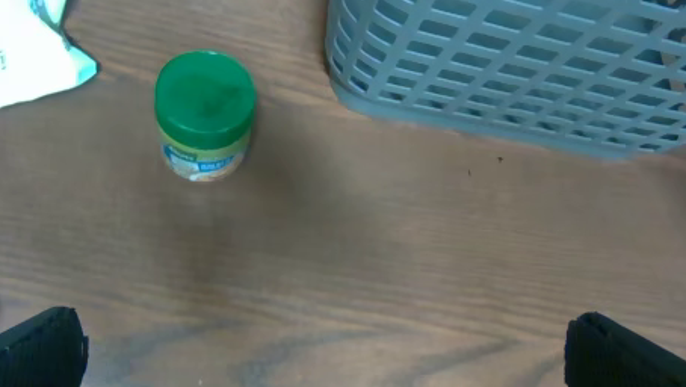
> How far is the surface at (500,180) from the surface at (584,331)? Answer in a sentence.
The distance is about 0.380 m.
> How far is the surface at (685,381) from the surface at (571,56)? Answer in a sentence.
The distance is about 0.317 m.
> How far is the surface at (671,192) from the surface at (40,280)? Answer in a sentence.
The distance is about 0.571 m.
> Is the surface at (685,381) set back farther from the camera than the surface at (584,331)?
No
> How far does the surface at (40,280) lie from the point of view of this shot? Tell me briefly.
Estimated at 0.324 m.
> Quick one: the surface at (500,180) or the surface at (571,56), which is farther out from the camera? Answer in a sentence.
The surface at (500,180) is deeper.
> Which object lies further away from the lens, the surface at (671,192) or the surface at (197,256)? Answer in a sentence.
The surface at (671,192) is further.
